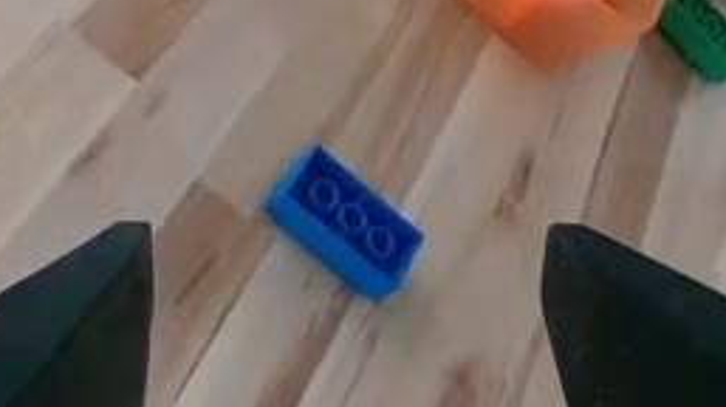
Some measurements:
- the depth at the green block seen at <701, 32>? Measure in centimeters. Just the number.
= 58
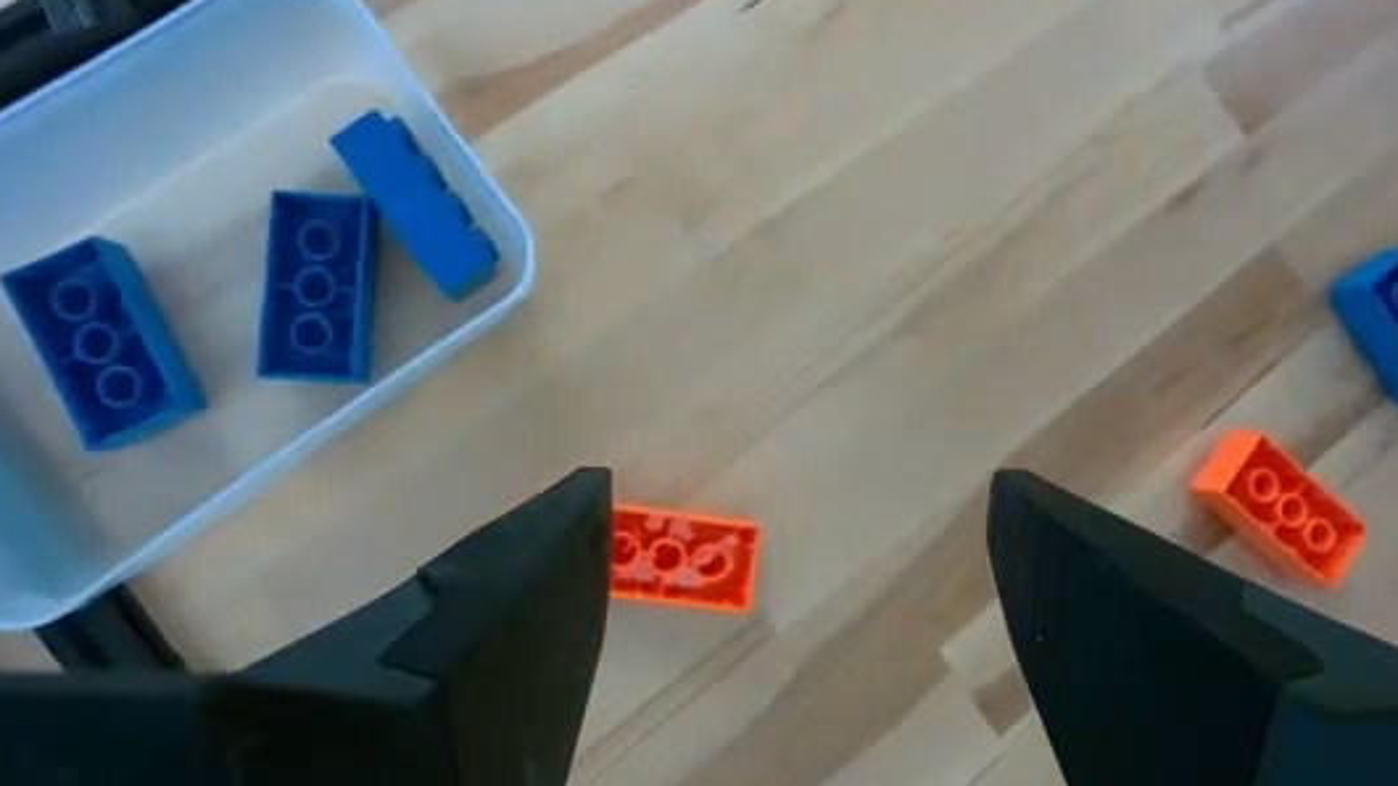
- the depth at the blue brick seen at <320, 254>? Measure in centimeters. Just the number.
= 29
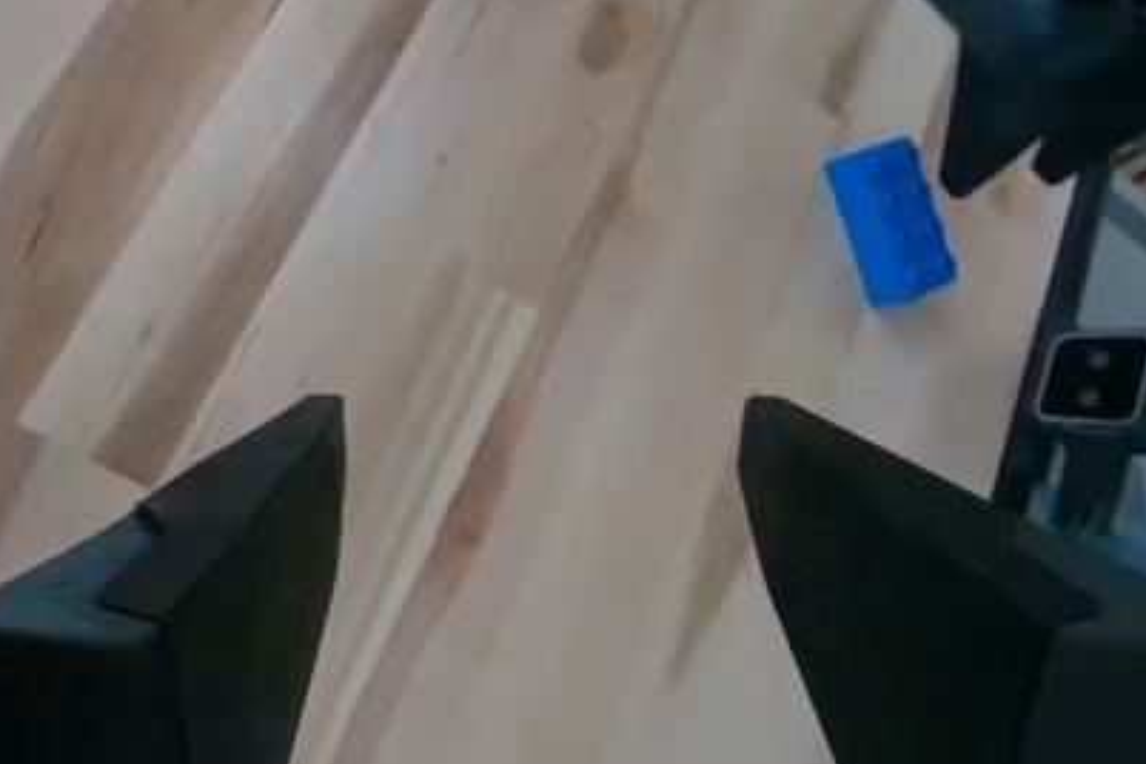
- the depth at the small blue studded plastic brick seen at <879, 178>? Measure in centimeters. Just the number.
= 37
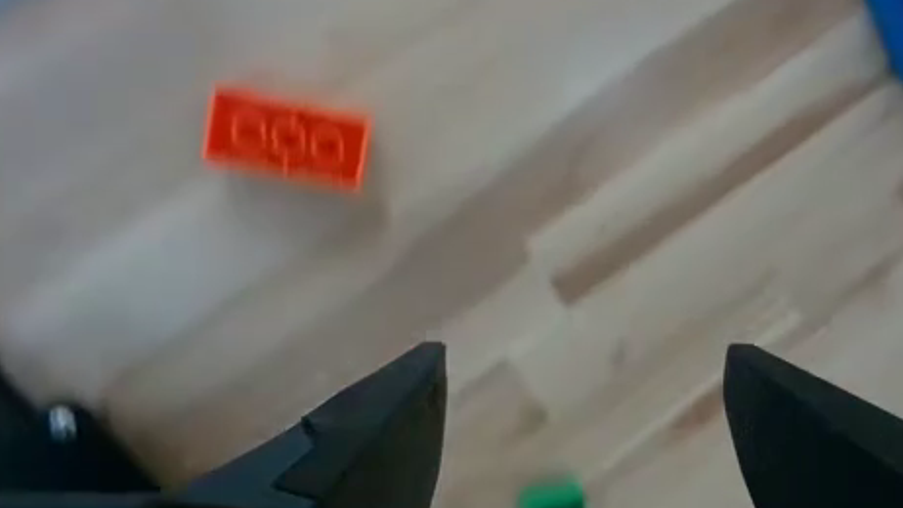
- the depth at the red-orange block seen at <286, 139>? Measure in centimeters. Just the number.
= 27
